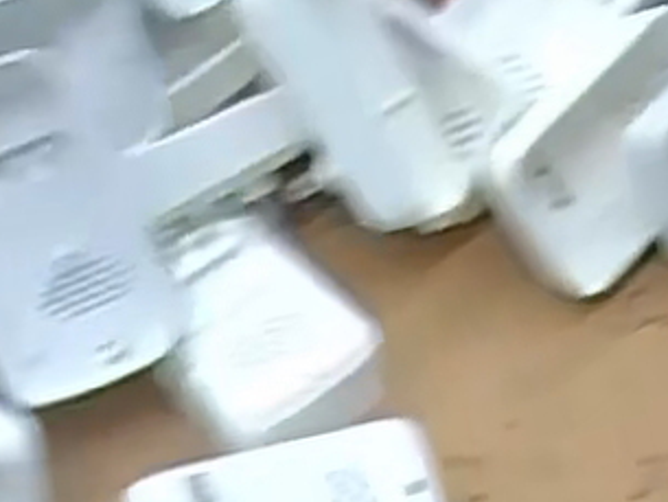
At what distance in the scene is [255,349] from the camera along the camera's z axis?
469 mm

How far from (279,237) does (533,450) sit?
0.108 m

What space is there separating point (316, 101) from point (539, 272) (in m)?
0.091

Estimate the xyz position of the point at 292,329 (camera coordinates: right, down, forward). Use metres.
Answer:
(-0.013, 0.024, 0.473)

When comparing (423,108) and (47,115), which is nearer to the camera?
(47,115)

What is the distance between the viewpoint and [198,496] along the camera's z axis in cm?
42.4

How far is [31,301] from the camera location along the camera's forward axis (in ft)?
1.574

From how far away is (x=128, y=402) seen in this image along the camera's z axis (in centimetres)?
48.0

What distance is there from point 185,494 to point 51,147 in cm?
11.8

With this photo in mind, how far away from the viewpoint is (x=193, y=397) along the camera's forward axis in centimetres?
46.5

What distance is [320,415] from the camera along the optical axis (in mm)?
462

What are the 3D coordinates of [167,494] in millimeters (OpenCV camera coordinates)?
(-46, 68, 428)

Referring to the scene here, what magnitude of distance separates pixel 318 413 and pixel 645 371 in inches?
4.18

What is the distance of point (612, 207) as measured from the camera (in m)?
0.504

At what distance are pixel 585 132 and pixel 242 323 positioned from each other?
13.6 centimetres

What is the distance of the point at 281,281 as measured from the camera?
48.4 centimetres

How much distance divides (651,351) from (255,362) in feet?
0.418

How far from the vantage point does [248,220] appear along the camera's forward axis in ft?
1.641

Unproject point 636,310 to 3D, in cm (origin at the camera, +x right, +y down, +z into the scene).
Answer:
(9.9, 1.9, 49.2)
